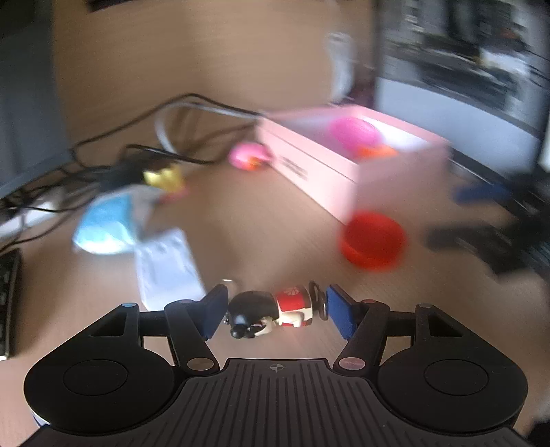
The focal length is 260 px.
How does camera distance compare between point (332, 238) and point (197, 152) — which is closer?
point (332, 238)

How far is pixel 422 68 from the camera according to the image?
0.321m

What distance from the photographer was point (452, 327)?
0.070 metres

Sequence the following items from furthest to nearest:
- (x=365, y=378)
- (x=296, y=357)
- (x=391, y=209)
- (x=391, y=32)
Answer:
(x=391, y=32) → (x=391, y=209) → (x=296, y=357) → (x=365, y=378)

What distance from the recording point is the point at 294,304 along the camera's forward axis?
143 mm

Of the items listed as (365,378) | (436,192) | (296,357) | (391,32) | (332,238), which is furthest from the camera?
(391,32)

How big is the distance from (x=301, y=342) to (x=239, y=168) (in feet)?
0.886

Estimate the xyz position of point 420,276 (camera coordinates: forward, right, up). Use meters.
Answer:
(0.194, 0.127, -0.042)

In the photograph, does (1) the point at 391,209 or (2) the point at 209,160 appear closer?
(1) the point at 391,209

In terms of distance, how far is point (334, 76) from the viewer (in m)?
0.469

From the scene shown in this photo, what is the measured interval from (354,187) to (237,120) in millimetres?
294

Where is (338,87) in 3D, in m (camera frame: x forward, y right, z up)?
(0.476, 0.134, 0.297)

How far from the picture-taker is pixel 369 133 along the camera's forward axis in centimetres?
38.7

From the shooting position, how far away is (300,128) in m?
0.379

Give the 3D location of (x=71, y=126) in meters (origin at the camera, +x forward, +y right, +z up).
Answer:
(0.299, -0.337, 0.168)

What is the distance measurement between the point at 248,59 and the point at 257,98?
0.079 m

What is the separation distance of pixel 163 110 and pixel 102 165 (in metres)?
0.134

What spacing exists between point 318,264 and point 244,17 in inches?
16.61

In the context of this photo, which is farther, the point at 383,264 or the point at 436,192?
the point at 436,192

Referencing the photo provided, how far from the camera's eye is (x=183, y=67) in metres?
0.344

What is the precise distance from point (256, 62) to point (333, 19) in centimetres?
20.2

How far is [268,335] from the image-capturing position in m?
0.164

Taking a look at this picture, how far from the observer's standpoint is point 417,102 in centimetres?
36.4
